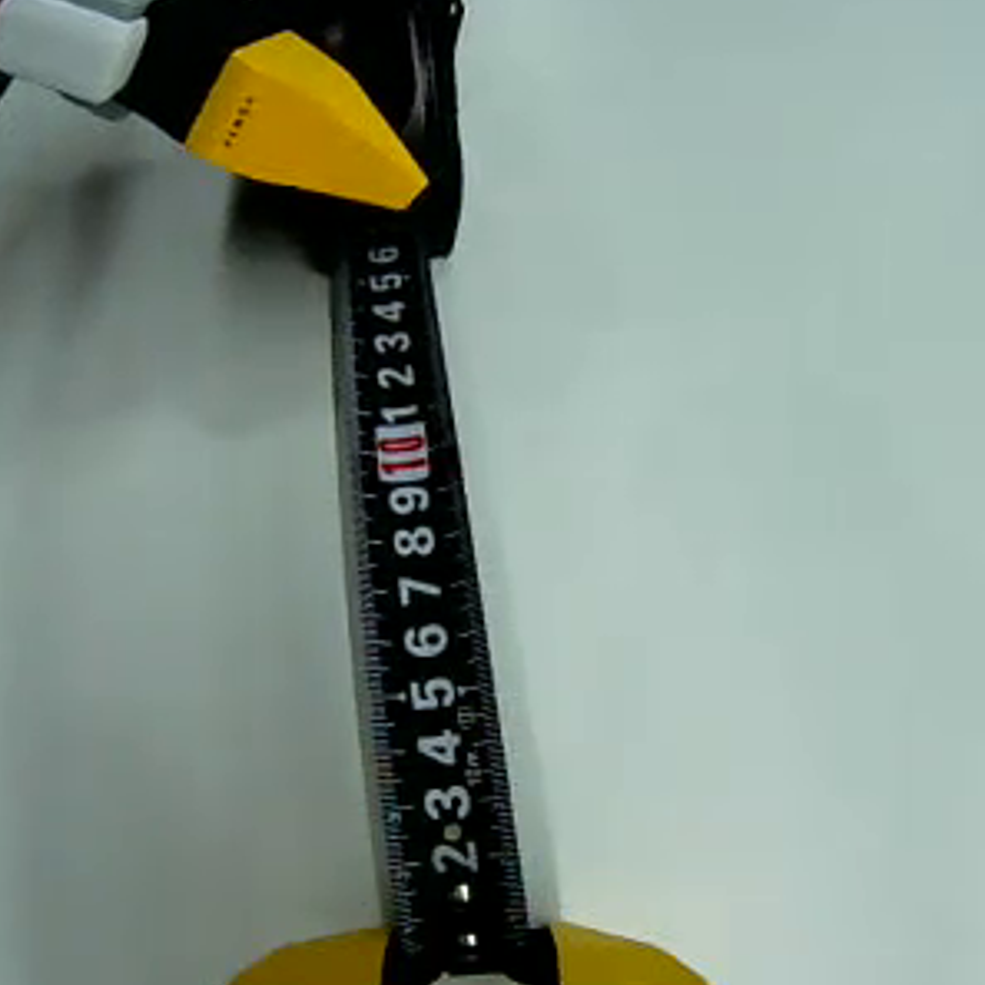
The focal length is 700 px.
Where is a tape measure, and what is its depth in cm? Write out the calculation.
Location: (432, 714)
Opposite edges: (356, 616), (480, 598)
Apparent span = √((480 − 356)² + (616 − 598)²) = 125 px
True span ≈ 2.2 cm
Distance = focal length × true span / apparent span = 700 × 2.2 / 125 = 12.3 cm
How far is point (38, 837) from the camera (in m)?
0.13
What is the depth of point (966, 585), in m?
0.14
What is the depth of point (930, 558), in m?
0.14
